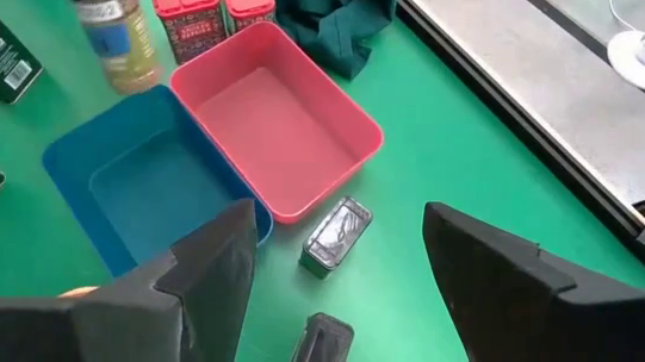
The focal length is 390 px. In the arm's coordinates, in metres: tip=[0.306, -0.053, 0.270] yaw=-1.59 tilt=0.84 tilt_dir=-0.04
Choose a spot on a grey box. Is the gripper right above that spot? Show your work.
Grey box: at (336, 231)
Where the gripper would land: (308, 307)
Gap right in the picture ≈ 0.019 m
Gap up in the picture ≈ 0.048 m
Picture right, in the arm's axes = (cos(yaw), sin(yaw)) = (cos(-1.59), sin(-1.59)) = (-0.019, -1.000)
Picture up, in the arm's axes = (-sin(yaw), cos(yaw)) = (1.000, -0.019)
Move = gap right × picture right + gap up × picture up = 0.019 × (-0.019, -1.000) + 0.048 × (1.000, -0.019) = (0.048, -0.020) m
Target = tip + move = (0.306, -0.053) + (0.048, -0.020) = (0.354, -0.073) m
Distance to move = √(0.048² + (-0.020)²) = 0.052 m
Lined up (within 0.02 m)? 0.052 ≥ 0.02, so no
